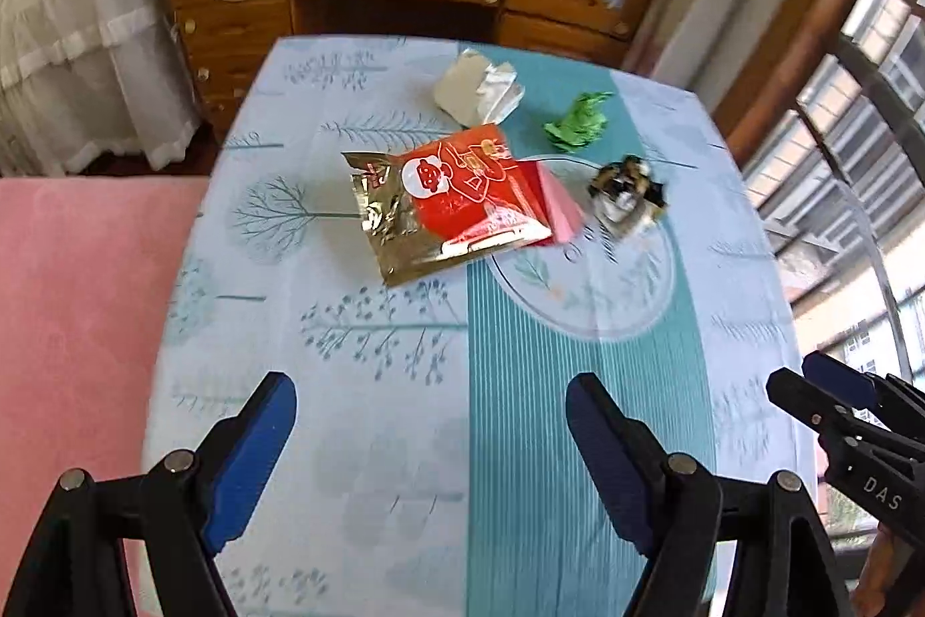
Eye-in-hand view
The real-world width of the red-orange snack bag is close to 10.1 cm.
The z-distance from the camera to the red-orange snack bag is 31.9 cm.
